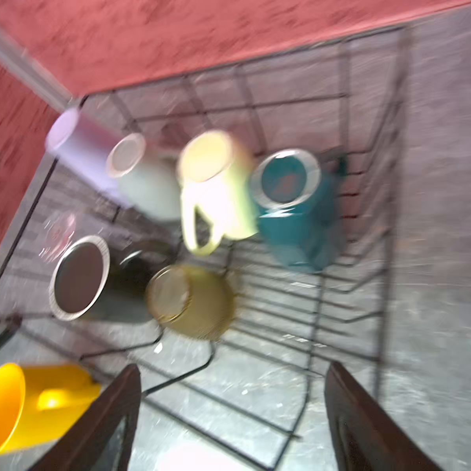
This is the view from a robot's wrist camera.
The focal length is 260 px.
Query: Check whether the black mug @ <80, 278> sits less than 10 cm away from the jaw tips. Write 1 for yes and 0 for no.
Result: 0
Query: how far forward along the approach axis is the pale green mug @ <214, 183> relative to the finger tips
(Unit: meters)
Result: Around 0.170 m.
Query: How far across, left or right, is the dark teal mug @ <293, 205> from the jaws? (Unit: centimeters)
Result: Right by 4.4 cm.
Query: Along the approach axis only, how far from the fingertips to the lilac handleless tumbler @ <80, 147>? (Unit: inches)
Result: Around 10.9 in.
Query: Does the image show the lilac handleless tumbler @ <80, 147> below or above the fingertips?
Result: Above.
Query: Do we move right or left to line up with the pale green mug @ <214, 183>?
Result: Left.
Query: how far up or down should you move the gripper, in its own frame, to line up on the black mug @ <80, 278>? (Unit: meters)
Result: Down by 0.074 m.
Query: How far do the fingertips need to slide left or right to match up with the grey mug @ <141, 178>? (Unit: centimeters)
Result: Left by 10.2 cm.
